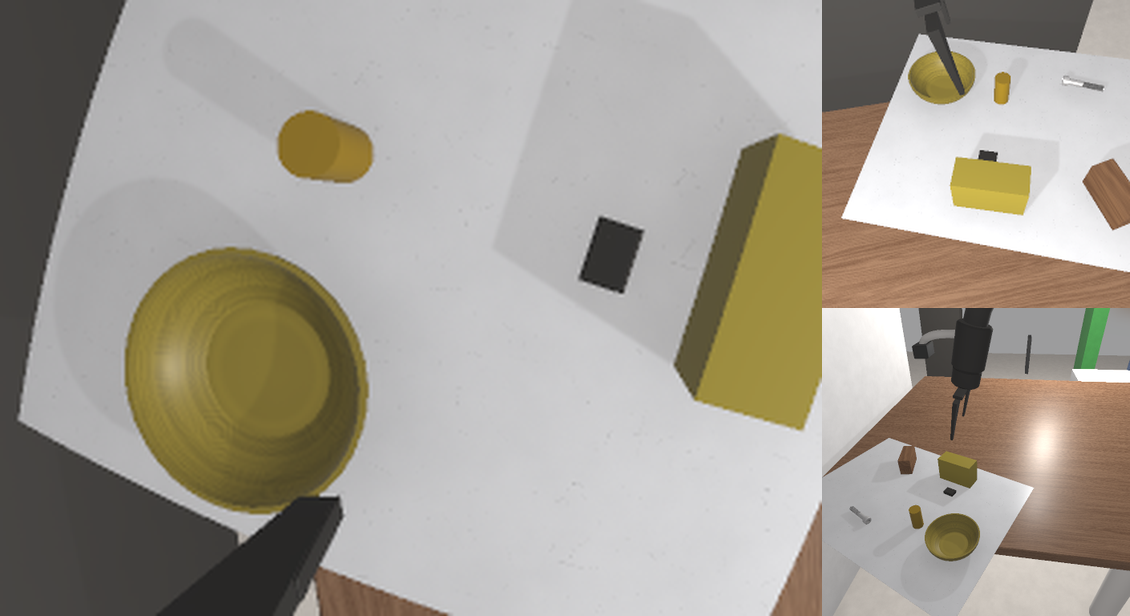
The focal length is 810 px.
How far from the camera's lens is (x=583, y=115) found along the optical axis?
0.349 m

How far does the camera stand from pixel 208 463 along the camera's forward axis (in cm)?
38.4

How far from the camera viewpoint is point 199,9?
383mm

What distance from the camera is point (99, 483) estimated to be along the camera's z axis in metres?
0.795

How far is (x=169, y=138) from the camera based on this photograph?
0.393m

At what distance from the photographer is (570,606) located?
1.239 feet
